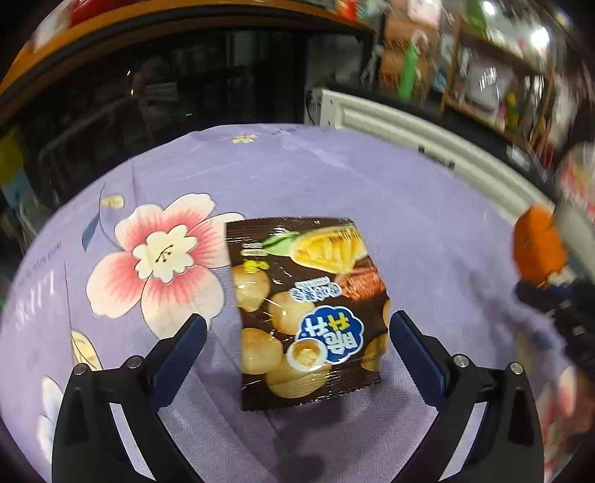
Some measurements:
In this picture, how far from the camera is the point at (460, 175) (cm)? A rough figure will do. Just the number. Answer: 48
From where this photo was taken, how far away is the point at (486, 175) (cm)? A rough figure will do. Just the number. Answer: 43
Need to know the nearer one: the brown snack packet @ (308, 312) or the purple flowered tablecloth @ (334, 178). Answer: brown snack packet
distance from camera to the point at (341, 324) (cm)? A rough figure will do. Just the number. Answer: 13
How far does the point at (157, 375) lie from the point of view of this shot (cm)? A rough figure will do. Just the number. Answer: 6
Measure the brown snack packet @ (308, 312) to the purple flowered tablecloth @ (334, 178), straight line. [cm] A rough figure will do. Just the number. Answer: 17
